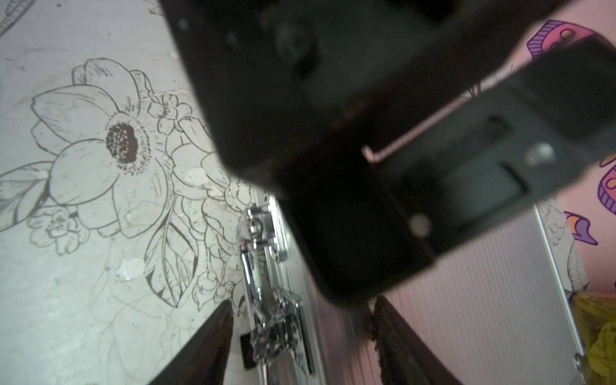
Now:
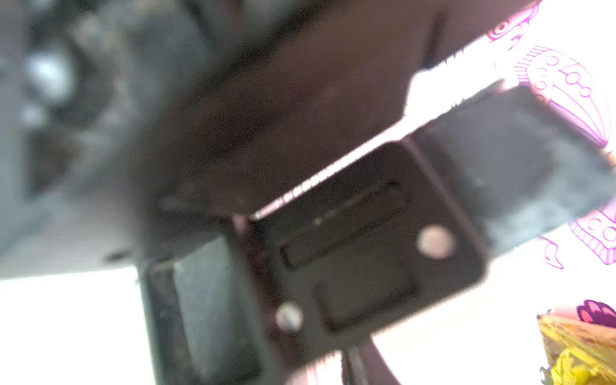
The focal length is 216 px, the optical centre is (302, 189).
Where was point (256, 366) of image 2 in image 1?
moved
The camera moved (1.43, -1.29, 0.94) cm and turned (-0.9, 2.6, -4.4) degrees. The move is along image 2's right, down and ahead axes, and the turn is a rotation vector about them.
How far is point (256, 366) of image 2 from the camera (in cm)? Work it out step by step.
Same point in image 1: it moved, so can't triangulate
Depth ≈ 3.5 cm
